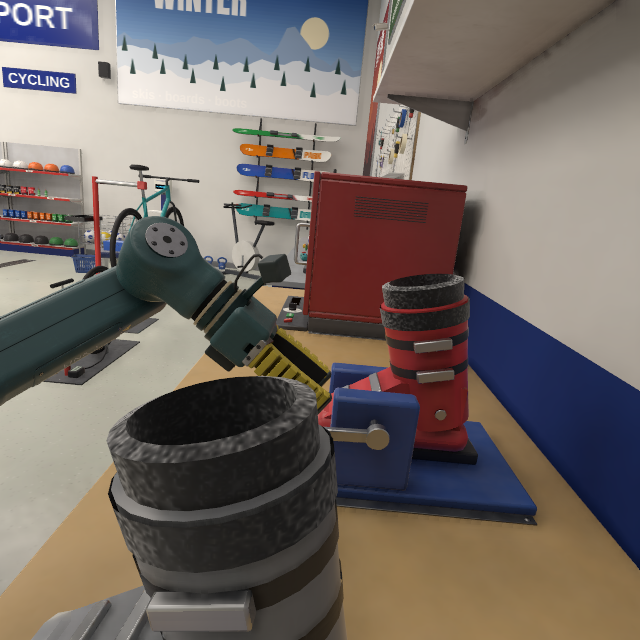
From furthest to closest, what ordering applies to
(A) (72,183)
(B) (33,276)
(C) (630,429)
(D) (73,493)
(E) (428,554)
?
(A) (72,183) → (B) (33,276) → (D) (73,493) → (C) (630,429) → (E) (428,554)

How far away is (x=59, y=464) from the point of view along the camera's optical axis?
2.103m

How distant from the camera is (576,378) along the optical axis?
2.565 ft

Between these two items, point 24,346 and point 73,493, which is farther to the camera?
point 73,493

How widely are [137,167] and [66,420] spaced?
2244 millimetres

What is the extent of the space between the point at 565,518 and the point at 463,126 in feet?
4.442

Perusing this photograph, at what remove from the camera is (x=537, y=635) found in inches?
18.30

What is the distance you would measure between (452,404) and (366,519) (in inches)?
8.53

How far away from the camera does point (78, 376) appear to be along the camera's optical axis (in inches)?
117.81

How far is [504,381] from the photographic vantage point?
107.8 centimetres

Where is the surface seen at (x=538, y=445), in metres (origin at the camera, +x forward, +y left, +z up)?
(0.890, -0.439, -0.252)

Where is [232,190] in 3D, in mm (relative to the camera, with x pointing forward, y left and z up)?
(7593, 1500, 2220)

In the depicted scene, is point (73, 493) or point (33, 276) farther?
point (33, 276)

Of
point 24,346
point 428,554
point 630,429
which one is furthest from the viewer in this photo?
point 630,429

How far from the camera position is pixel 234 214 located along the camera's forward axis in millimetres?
6961

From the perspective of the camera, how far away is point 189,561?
22.3 cm

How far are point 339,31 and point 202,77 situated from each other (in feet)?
7.496

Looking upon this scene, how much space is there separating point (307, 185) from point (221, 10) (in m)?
2.915

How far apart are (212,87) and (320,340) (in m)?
7.151

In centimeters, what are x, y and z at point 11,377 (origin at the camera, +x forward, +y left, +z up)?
(38.4, 26.7, -5.0)

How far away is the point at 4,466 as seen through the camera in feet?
6.732

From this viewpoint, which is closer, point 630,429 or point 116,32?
point 630,429

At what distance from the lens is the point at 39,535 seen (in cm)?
167.9
